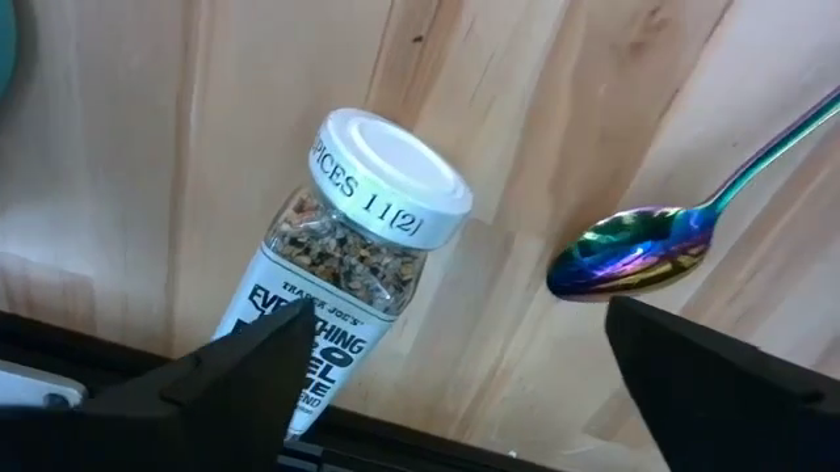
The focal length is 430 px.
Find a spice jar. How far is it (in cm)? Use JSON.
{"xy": [381, 210], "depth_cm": 10.7}
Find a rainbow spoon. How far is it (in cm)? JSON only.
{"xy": [643, 247], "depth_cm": 13.0}
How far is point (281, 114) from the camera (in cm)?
13.3
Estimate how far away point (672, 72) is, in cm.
11.9
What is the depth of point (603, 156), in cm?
13.2
